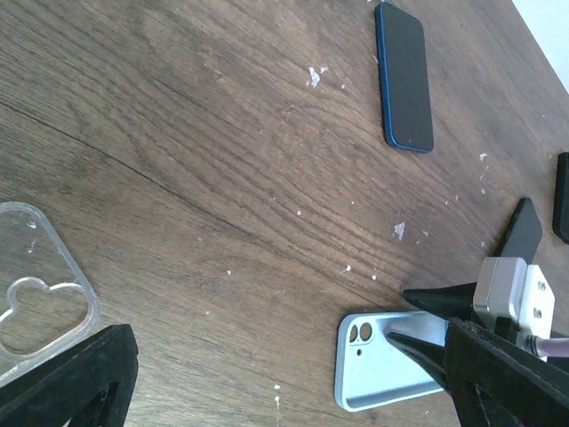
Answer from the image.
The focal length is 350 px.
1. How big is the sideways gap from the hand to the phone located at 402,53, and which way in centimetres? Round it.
11 cm right.
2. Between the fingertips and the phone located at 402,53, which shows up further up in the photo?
The phone located at 402,53.
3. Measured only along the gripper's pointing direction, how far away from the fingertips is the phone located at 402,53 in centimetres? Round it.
31 cm.
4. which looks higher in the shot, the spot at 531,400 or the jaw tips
The jaw tips.
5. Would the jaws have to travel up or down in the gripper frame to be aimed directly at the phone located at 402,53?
Up.
